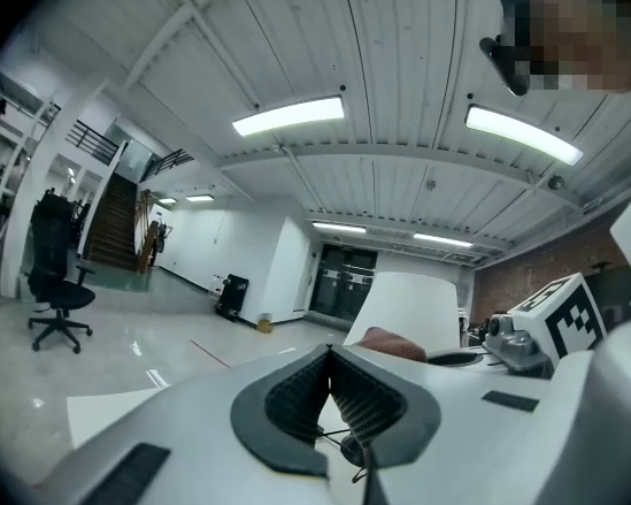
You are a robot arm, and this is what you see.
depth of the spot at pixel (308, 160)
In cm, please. 252.6 cm.
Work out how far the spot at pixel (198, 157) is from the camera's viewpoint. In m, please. 2.481 m.
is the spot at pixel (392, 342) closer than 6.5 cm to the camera No.
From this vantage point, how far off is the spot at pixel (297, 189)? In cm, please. 337.2 cm.
